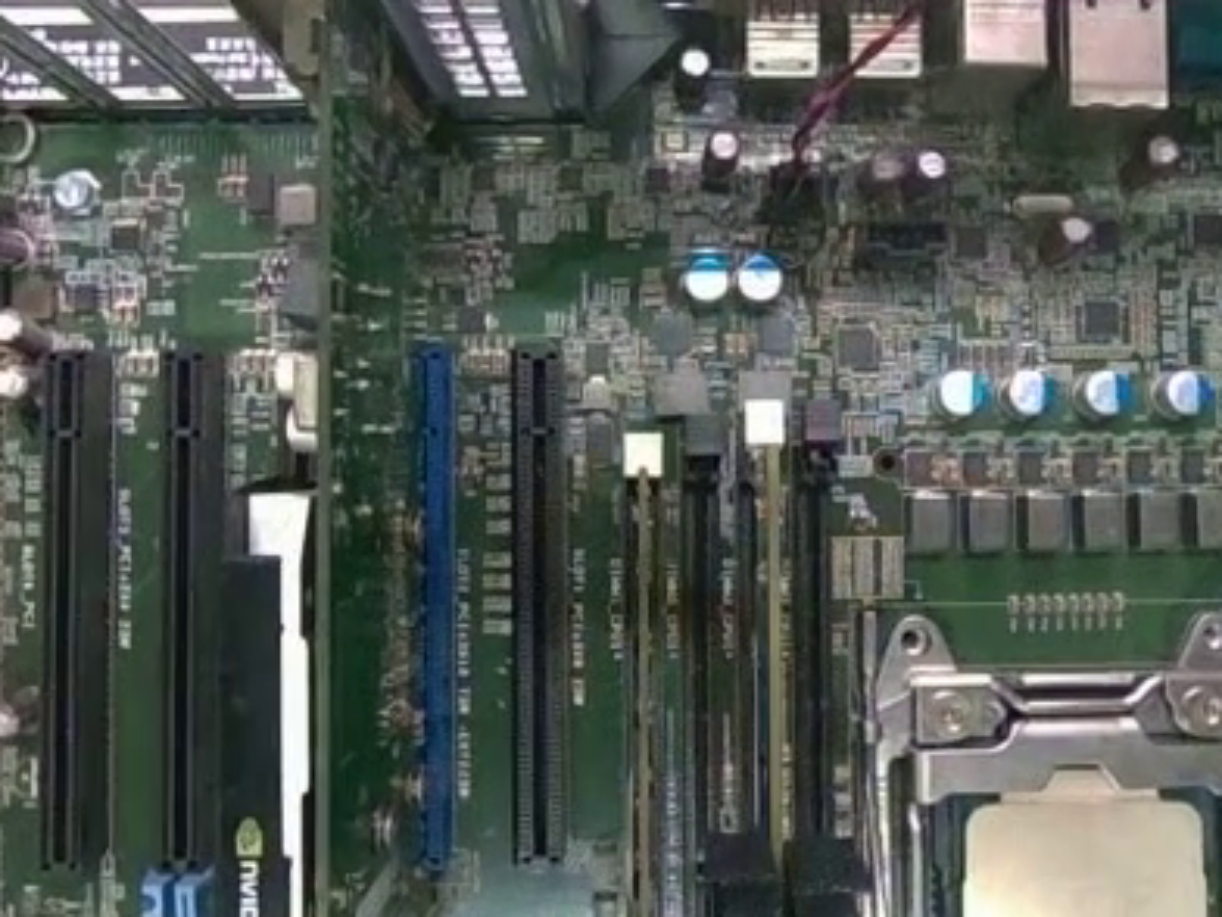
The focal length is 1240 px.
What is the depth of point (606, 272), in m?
0.226
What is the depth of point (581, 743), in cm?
22.1
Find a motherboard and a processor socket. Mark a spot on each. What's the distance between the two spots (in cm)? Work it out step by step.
Motherboard: at (553, 272), depth ~ 22.6 cm
Processor socket: at (1080, 868), depth ~ 21.7 cm
Offset in the image plane ~ 14.2 cm
Depth offset = 22.6 - 21.7 = 0.9 cm
Distance = sqrt(offset in the image plane**2 + depth offset**2) = sqrt(14.2**2 + 0.9**2) = 14.2 cm
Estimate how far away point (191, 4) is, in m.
0.179
